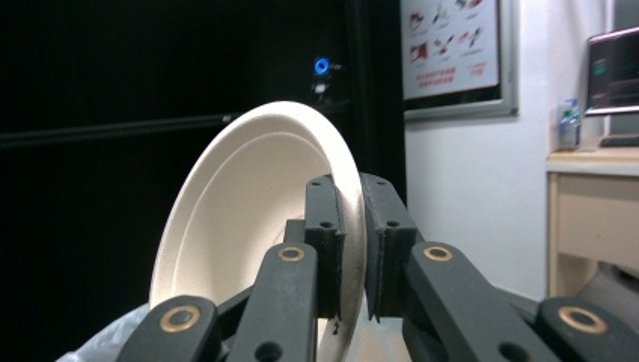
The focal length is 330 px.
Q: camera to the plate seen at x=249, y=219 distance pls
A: Around 0.21 metres.
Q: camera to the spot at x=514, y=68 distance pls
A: It's 1.32 metres away.
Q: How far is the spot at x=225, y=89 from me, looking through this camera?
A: 1.33 metres from the camera.
